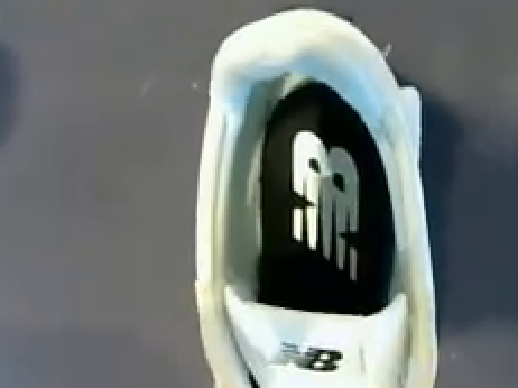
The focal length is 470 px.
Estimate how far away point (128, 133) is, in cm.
23.5
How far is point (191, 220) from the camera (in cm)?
23.9
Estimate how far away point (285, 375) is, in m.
0.132
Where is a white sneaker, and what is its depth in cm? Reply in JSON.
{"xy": [312, 236], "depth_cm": 19.6}
